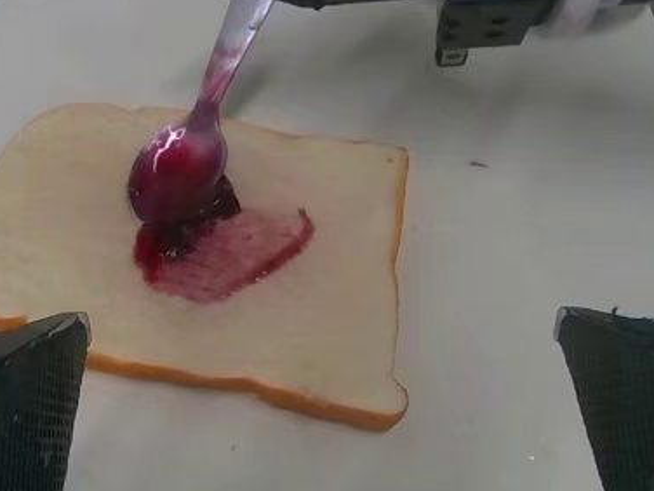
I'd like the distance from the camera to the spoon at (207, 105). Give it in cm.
22.4 cm

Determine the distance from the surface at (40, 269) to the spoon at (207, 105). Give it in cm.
7.5 cm

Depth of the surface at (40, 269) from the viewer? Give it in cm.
20.1 cm

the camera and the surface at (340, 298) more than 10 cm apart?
Yes

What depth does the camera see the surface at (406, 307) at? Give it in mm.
220 mm

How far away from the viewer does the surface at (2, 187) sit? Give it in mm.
221 mm

